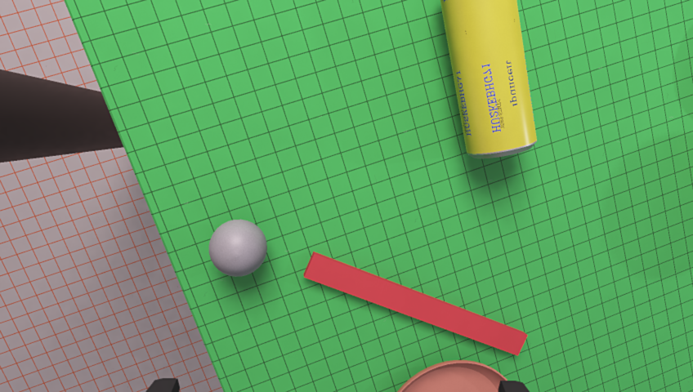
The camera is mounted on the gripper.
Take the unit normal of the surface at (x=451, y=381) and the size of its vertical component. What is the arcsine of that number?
90 deg
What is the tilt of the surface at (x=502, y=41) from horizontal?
1 deg
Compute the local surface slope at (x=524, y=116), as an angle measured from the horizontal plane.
20 deg
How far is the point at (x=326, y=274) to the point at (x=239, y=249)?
3.2 inches
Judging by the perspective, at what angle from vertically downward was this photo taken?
13 deg
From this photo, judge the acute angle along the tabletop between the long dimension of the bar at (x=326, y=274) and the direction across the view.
24 deg
